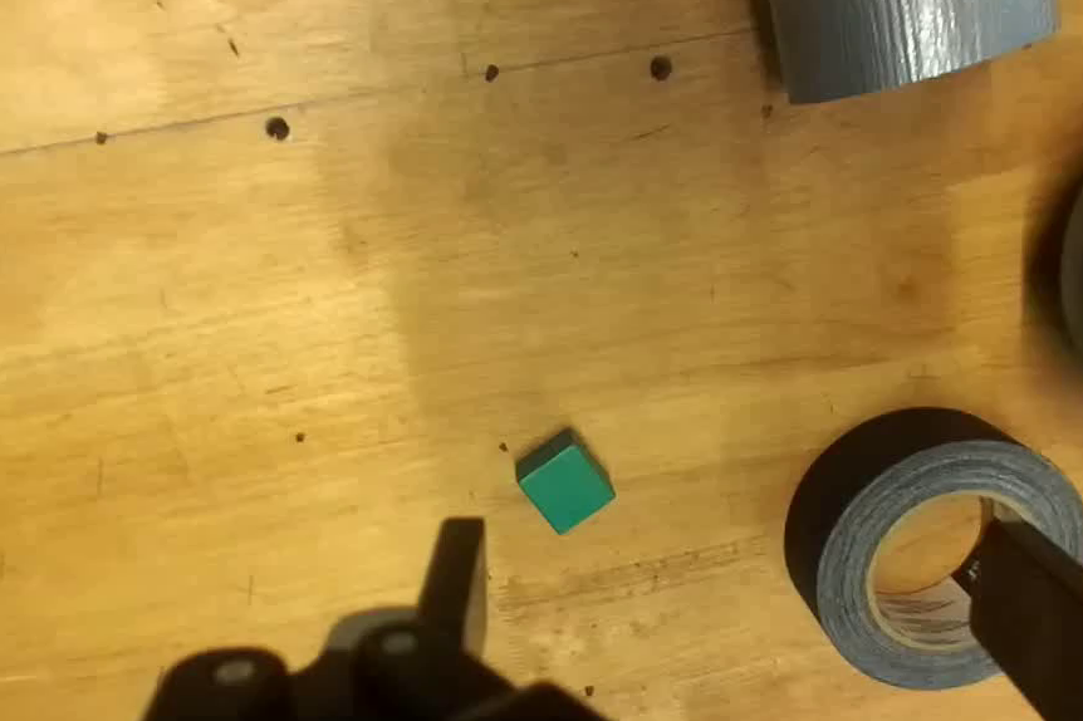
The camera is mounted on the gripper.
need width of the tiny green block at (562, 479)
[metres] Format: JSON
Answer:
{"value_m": 0.034}
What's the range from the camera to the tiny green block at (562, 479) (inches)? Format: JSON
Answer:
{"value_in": 16.2}
